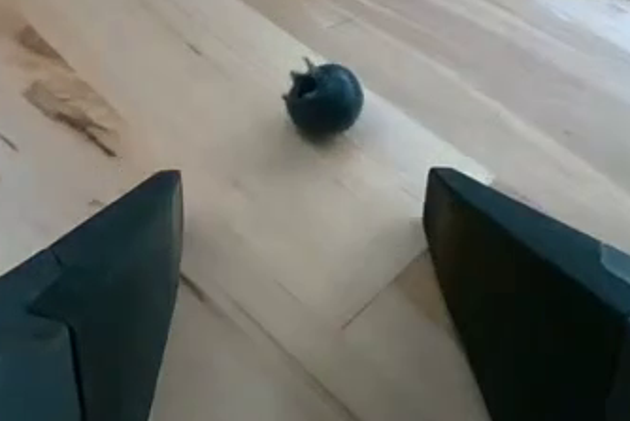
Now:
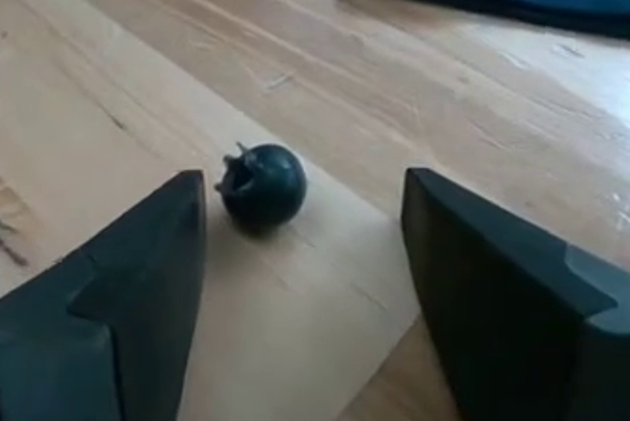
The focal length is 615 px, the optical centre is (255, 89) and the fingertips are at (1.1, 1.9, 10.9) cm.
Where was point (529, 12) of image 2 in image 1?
out of view
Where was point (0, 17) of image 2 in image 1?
out of view
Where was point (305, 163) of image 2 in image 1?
[362, 83]
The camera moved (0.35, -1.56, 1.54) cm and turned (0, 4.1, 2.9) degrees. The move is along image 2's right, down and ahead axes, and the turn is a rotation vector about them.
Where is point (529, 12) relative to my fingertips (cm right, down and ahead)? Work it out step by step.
Same point in image 1: out of view, so can't triangulate
Depth by eye: about 14.9 cm
Right of the camera = (x - centre x) * depth / focal length = (529 - 255) * 14.9 / 615 = 6.6 cm
Down from the camera = (y - centre y) * depth / focal length = (12 - 89) * 14.9 / 615 = -1.9 cm
Offset = (right, down, depth) - fingertips = (6.6, -1.9, 14.9) - (1.1, 1.9, 10.9) = (5.5, -3.8, 4.0) cm
Between the fingers? no
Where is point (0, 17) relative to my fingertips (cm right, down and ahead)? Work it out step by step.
Same point in image 1: out of view, so can't triangulate
Depth by eye: about 15.5 cm
Right of the camera = (x - centre x) * depth / focal length = (0 - 255) * 15.5 / 615 = -6.4 cm
Down from the camera = (y - centre y) * depth / focal length = (17 - 89) * 15.5 / 615 = -1.8 cm
Offset = (right, down, depth) - fingertips = (-6.4, -1.8, 15.5) - (1.1, 1.9, 10.9) = (-7.5, -3.7, 4.6) cm
Between the fingers? no
